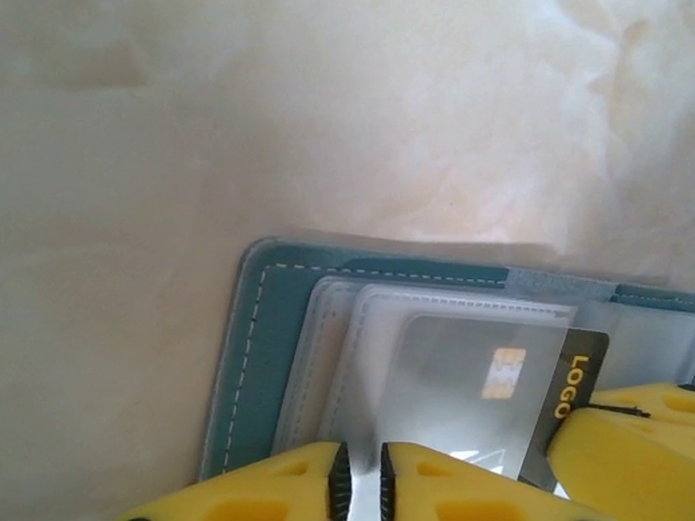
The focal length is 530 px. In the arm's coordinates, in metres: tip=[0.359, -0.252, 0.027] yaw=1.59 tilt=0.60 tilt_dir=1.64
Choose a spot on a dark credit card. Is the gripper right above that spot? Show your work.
Dark credit card: pixel (578, 373)
Going straight down, the gripper lands at: (354, 457)
Gap right in the image ≈ 0.056 m
Gap up in the image ≈ 0.000 m
Image right, in the arm's axes = (cos(yaw), sin(yaw)) = (cos(1.59), sin(1.59)) = (-0.019, 1.000)
Image up, in the arm's axes = (-sin(yaw), cos(yaw)) = (-1.000, -0.019)
Move = gap right × image right + gap up × image up = 0.056 × (-0.019, 1.000) + 0.000 × (-1.000, -0.019) = (-0.001, 0.056) m
Goal = tip + move = (0.359, -0.252) + (-0.001, 0.056) = (0.358, -0.196) m
Length of the move = √((-0.001)² + 0.056²) = 0.056 m
Lined up (within 0.02 m)? 0.056 ≥ 0.02, so no
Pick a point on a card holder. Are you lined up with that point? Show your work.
Card holder: pixel (239, 349)
Going straight down, the gripper lands at: (354, 457)
Gap right in the image ≈ -0.017 m
Gap up in the image ≈ 0.024 m
Image right, in the arm's axes = (cos(yaw), sin(yaw)) = (cos(1.59), sin(1.59)) = (-0.019, 1.000)
Image up, in the arm's axes = (-sin(yaw), cos(yaw)) = (-1.000, -0.019)
Move = gap right × image right + gap up × image up = -0.017 × (-0.019, 1.000) + 0.024 × (-1.000, -0.019) = (-0.024, -0.017) m
Goal = tip + move = (0.359, -0.252) + (-0.024, -0.017) = (0.335, -0.269) m
Length of the move = √((-0.024)² + (-0.017)²) = 0.029 m
Lined up (within 0.02 m)? 0.029 ≥ 0.02, so no
